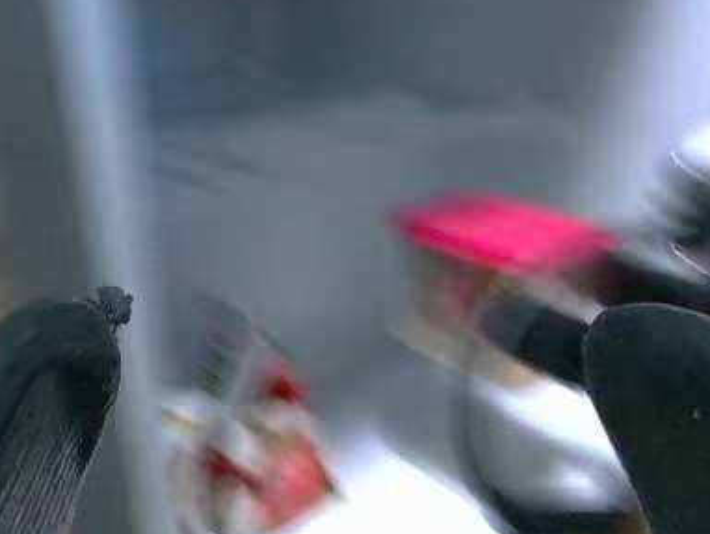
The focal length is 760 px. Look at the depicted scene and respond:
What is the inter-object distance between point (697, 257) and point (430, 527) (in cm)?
19.9

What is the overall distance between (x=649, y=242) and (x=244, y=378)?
192mm

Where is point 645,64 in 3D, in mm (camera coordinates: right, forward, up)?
(164, 442, 115)

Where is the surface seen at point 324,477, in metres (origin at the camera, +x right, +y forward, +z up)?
(-0.017, 0.402, -0.111)

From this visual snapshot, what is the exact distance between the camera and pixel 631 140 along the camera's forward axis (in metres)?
0.461

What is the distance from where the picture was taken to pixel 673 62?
0.433m

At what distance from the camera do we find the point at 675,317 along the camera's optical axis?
0.092 metres

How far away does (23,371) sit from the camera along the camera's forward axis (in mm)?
70

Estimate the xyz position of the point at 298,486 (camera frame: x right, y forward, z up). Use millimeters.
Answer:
(-30, 389, -113)

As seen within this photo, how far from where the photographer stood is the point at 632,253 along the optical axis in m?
0.261

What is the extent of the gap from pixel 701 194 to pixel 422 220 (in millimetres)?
156

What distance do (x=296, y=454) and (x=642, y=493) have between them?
0.312 m

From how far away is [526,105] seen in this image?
19.43 inches

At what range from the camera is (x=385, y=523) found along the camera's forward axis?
0.384 m

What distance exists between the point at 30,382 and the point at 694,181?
0.233 metres

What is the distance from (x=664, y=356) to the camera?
87mm

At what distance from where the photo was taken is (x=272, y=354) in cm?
37.8

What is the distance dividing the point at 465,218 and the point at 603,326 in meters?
0.289
